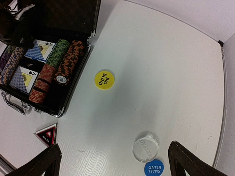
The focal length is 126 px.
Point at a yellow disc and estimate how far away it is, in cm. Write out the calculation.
Pixel: (104, 80)
Edge pixels: (94, 80), (114, 80)
Size in the image = 114 − 94 = 20 px
Actual size ≈ 5.1 cm
Distance from the camera = focal length × actual size / size in the image = 126 × 5.1 / 20 = 32.1 cm
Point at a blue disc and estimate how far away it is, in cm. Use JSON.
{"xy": [153, 168], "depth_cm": 25.0}
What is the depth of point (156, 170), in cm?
24.8
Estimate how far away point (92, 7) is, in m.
0.27
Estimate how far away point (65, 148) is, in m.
0.26
